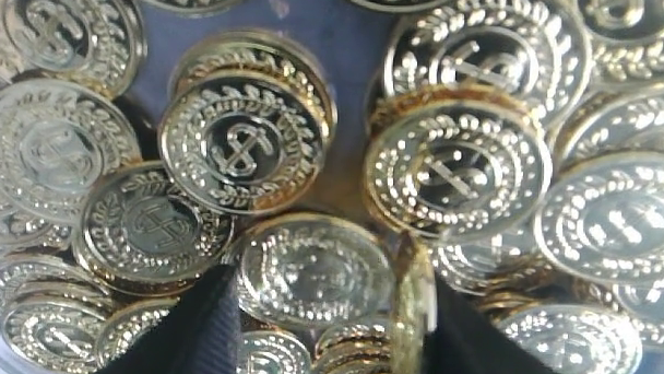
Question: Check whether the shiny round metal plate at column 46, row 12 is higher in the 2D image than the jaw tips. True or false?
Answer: true

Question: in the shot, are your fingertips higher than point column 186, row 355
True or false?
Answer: true

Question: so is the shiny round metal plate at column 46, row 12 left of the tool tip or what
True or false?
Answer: true

